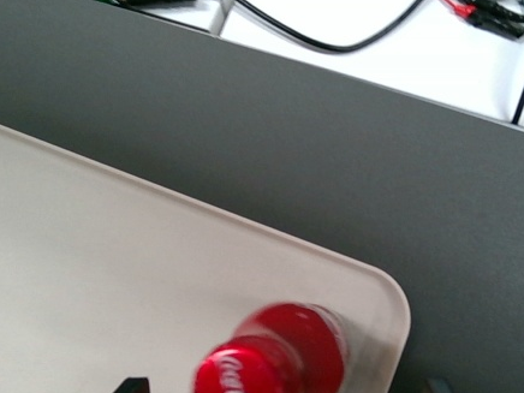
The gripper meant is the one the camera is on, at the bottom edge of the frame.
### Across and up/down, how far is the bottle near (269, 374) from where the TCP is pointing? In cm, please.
left: 0.2 cm, then up: 1.5 cm

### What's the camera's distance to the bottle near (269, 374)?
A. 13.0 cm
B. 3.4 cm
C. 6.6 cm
A

